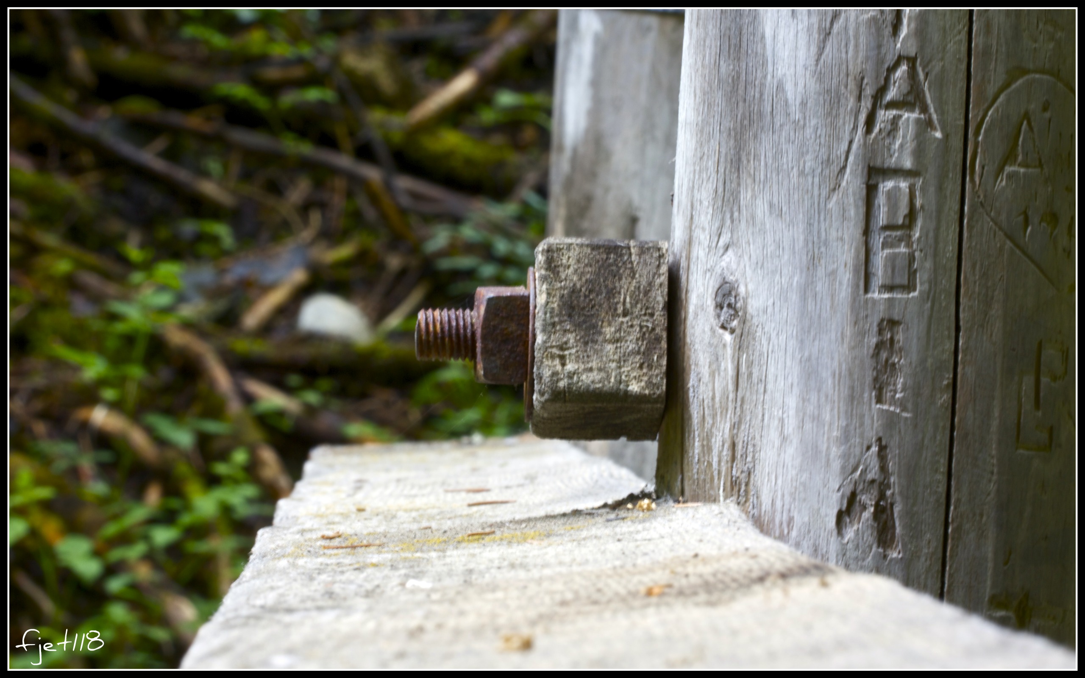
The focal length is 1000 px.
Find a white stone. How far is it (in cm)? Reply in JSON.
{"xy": [334, 318], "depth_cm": 135.9}
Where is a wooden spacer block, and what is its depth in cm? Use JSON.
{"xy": [599, 340], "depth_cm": 43.6}
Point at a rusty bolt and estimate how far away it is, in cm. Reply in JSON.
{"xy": [482, 334], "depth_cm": 45.5}
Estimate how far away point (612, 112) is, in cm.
78.5
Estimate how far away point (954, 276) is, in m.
0.380
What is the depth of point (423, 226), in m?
1.547
